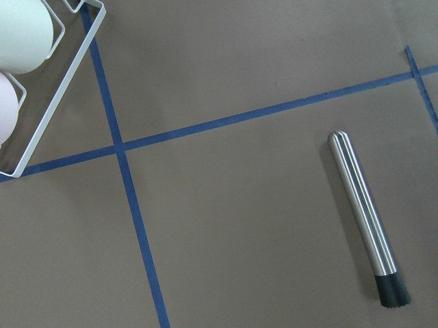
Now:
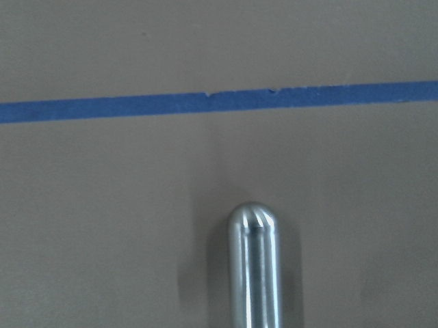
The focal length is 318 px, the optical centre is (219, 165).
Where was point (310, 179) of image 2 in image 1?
[350, 122]
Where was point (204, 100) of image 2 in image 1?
[303, 101]
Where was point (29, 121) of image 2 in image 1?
[241, 121]
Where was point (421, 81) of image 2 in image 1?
[377, 79]
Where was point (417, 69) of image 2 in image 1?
[374, 75]
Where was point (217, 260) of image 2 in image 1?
[326, 161]
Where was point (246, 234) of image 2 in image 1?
[336, 145]
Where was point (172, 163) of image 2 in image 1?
[298, 126]
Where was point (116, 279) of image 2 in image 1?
[289, 178]
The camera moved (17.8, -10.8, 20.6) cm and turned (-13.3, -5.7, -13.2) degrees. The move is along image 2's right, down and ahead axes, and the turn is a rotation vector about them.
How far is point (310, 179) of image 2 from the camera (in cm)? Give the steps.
Match in image 1: (350, 122)
Lens distortion: small
With the camera's turn undone = (350, 122) rotated by (13.3, 5.7, 13.2) degrees = (413, 79)
Shift in x = 413 - 310 = 103 px
Pixels from centre = 413 - 219 = 194 px
Depth = (focal length * move right - pixels from centre * move ahead) / shift = (318 * 17.8 - 194 * 20.6) / 103 = (5660.4 - 3996.4) / 103 = 1664 / 103 = 16.2 cm
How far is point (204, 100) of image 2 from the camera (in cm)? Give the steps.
Match in image 1: (303, 101)
Lens distortion: small
With the camera's turn undone = (303, 101) rotated by (13.3, 5.7, 13.2) degrees = (368, 44)
Shift in x = 368 - 204 = 164 px
Pixels from centre = 368 - 219 = 149 px
Depth = (focal length * move right - pixels from centre * move ahead) / shift = (318 * 17.8 - 149 * 20.6) / 164 = (5660.4 - 3069.4) / 164 = 2591 / 164 = 15.8 cm
